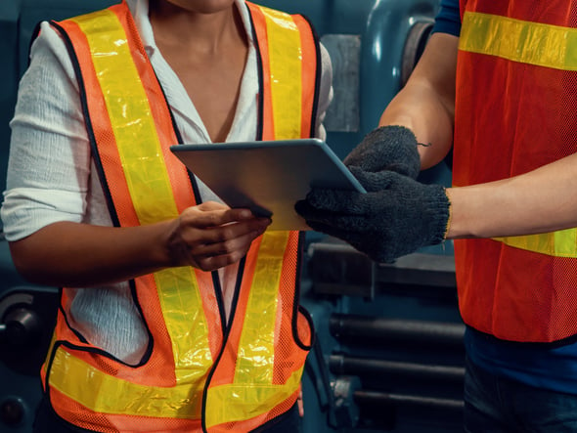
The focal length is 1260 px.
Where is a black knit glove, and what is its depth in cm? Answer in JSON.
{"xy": [380, 214], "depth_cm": 137.8}
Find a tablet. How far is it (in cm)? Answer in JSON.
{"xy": [268, 174], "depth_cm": 140.7}
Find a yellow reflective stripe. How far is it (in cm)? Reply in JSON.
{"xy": [149, 186], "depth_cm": 162.4}
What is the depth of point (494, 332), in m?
1.616
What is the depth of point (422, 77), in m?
1.766
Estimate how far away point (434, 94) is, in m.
1.751
